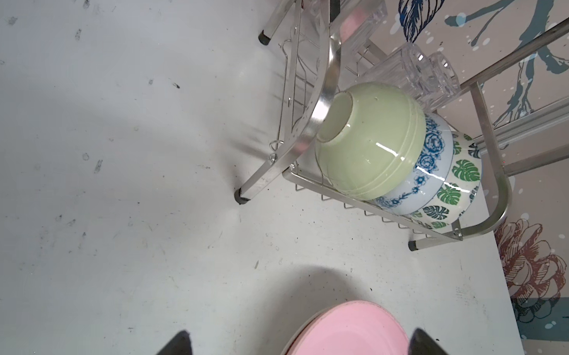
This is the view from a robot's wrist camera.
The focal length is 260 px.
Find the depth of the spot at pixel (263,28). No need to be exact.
16 in.

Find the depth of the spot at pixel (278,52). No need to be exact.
16 in.

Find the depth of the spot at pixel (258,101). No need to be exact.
13 in.

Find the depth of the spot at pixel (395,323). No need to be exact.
11 in.

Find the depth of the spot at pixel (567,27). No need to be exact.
13 in.

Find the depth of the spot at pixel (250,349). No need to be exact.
9 in.

